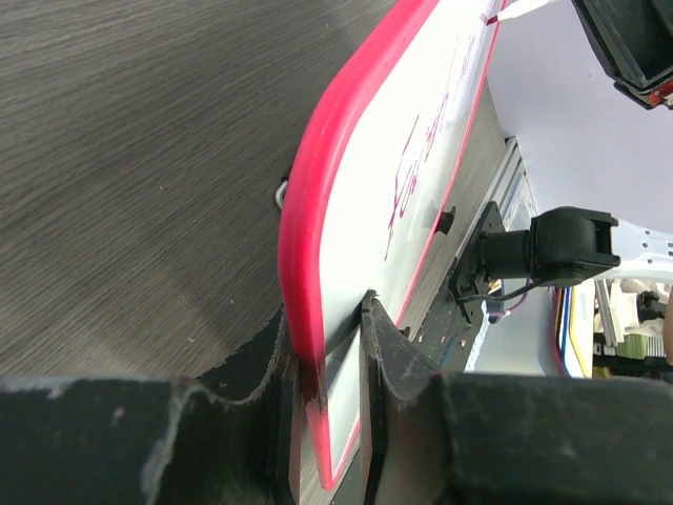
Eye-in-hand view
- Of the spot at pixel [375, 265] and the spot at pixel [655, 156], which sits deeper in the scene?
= spot at pixel [655, 156]
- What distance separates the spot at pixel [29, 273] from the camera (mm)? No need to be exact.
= 174
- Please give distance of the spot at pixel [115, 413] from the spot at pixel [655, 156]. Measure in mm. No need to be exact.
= 840
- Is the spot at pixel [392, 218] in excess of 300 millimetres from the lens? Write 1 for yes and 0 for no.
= 0
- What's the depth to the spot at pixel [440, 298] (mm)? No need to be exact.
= 470
